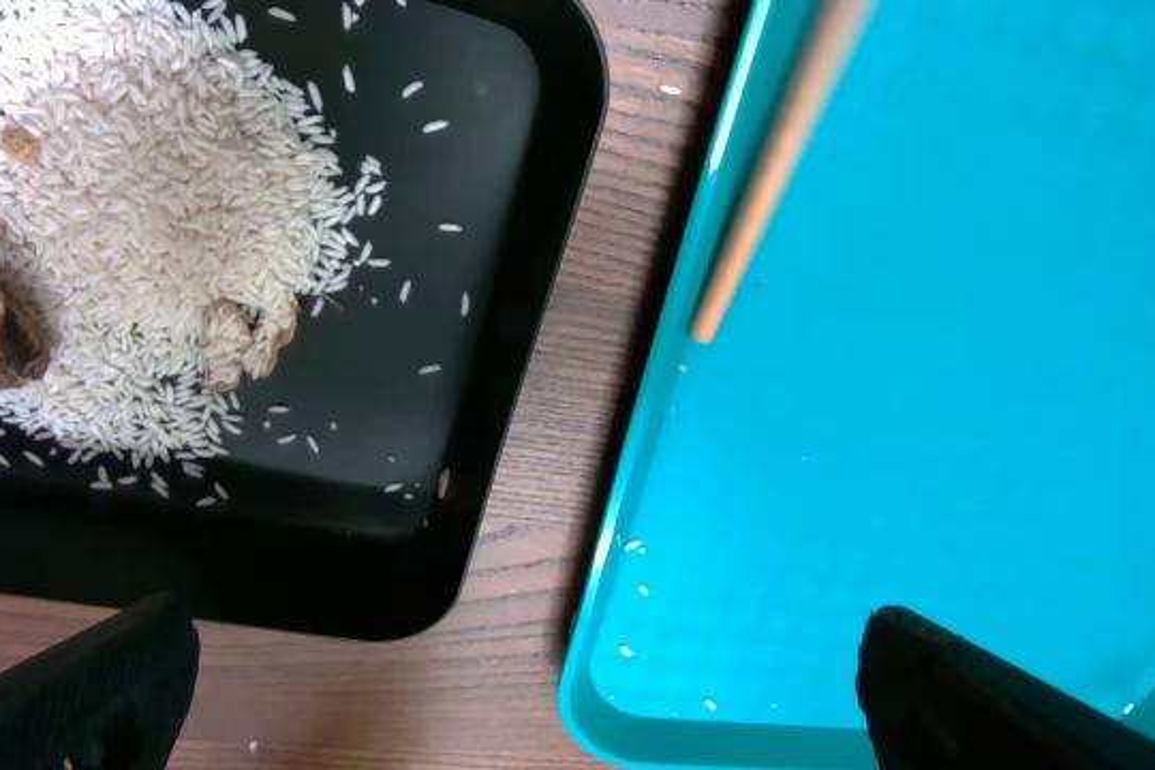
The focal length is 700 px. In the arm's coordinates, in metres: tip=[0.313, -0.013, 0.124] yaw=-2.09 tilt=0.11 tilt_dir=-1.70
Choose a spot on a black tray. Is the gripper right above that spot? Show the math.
Black tray: pixel (326, 557)
Where the gripper would land: (486, 334)
Gap right in the picture: about -0.054 m
Gap up in the picture: about -0.078 m
Picture right, in the arm's axes = (cos(yaw), sin(yaw)) = (cos(-2.09), sin(-2.09)) = (-0.496, -0.868)
Picture up, in the arm's axes = (-sin(yaw), cos(yaw)) = (0.868, -0.496)
Move = gap right * picture right + gap up * picture up = -0.054 * (-0.496, -0.868) + (-0.078) * (0.868, -0.496) = (-0.041, 0.086) m
Goal = tip + move = (0.313, -0.013) + (-0.041, 0.086) = (0.272, 0.073) m
Distance to move = sqrt((-0.041)^2 + 0.086^2) = 0.095 m
Lined up (within 0.02 m)? 0.095 >= 0.02, so no
